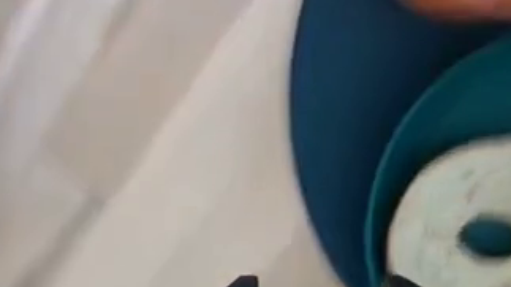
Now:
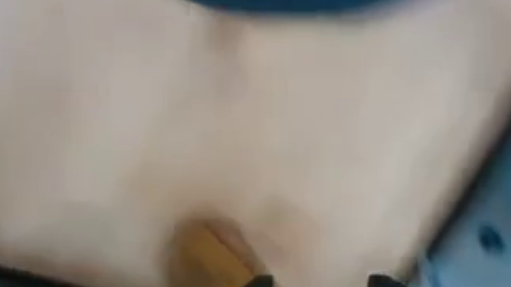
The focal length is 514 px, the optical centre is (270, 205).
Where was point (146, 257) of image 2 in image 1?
out of view
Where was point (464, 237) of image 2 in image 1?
out of view
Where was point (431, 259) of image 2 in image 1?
out of view
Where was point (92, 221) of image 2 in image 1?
out of view
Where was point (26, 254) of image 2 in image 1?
out of view
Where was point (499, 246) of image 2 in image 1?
out of view
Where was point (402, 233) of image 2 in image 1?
out of view
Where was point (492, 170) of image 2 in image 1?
out of view
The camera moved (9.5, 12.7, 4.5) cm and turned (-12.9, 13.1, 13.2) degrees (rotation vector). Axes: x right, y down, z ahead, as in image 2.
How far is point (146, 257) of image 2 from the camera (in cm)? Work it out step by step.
In image 1: out of view, so can't triangulate
Depth by eye ~ 36.3 cm
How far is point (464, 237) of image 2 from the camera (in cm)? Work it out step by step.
In image 1: out of view, so can't triangulate
Depth by eye ~ 43.5 cm
